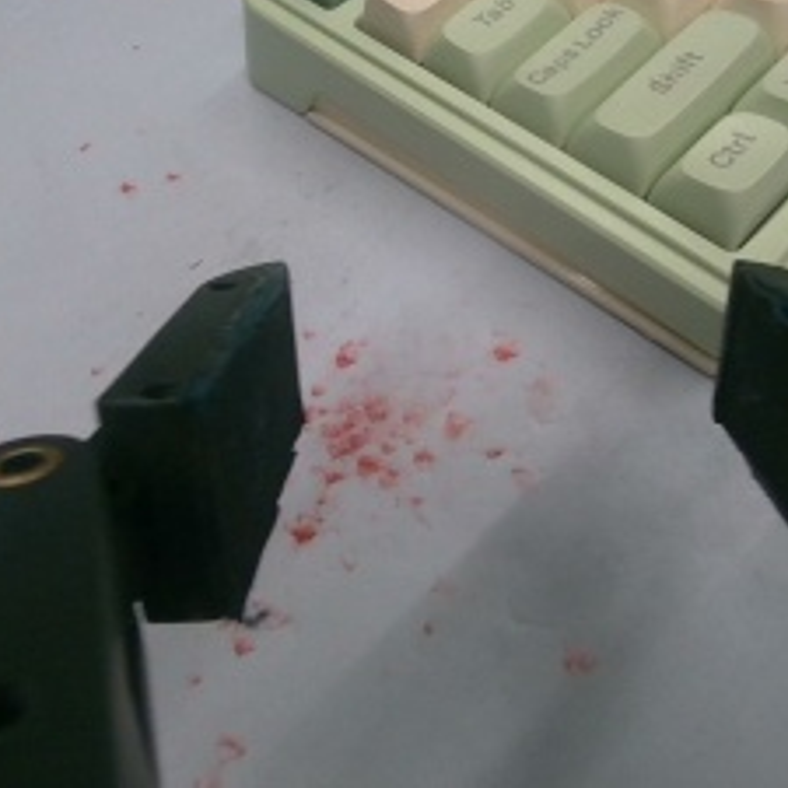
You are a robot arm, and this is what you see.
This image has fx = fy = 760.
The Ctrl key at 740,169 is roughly 1.6 centimetres across.
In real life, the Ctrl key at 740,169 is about 2.3 centimetres long.
